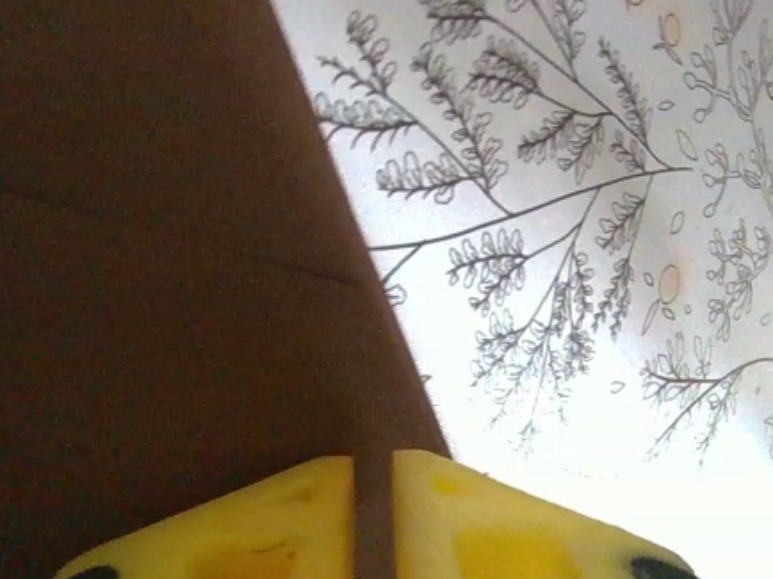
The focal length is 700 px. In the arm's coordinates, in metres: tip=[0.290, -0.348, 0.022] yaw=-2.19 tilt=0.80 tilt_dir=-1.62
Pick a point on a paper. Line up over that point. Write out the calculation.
Paper: pixel (52, 252)
Spot straight below the gripper: (350, 477)
Error right in the picture ≈ -0.039 m
Error up in the picture ≈ 0.035 m
Picture right, in the arm's axes = (cos(yaw), sin(yaw)) = (cos(-2.19), sin(-2.19)) = (-0.580, -0.814)
Picture up, in the arm's axes = (-sin(yaw), cos(yaw)) = (0.814, -0.580)
Move = error right × picture right + error up × picture up = -0.039 × (-0.580, -0.814) + 0.035 × (0.814, -0.580) = (0.051, 0.011) m
Goal = tip + move = (0.290, -0.348) + (0.051, 0.011) = (0.341, -0.337) m
Distance to move = √(0.051² + 0.011²) = 0.052 m
Lined up already (within 0.02 m)? 0.052 ≥ 0.02, so no
